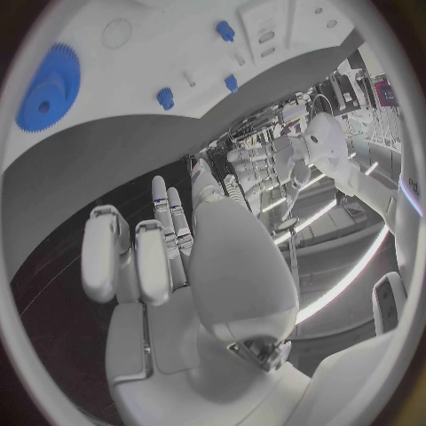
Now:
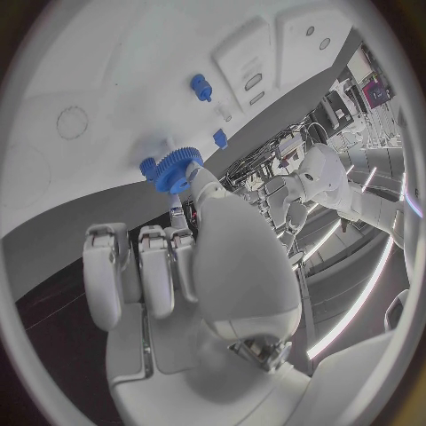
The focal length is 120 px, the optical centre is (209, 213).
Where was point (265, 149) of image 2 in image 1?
[269, 110]
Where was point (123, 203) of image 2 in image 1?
[132, 139]
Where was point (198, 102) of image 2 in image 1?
[220, 42]
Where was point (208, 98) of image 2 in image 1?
[231, 39]
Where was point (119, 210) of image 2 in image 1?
[126, 148]
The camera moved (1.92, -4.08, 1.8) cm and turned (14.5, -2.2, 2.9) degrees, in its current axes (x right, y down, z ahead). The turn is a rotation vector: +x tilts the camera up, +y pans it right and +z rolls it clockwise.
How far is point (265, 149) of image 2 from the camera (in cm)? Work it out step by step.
In image 1: (269, 110)
Lens distortion: too large to triangulate
Depth: about 52.4 cm
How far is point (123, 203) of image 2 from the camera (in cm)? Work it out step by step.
In image 1: (132, 139)
Lens distortion: too large to triangulate
Depth: about 19.5 cm
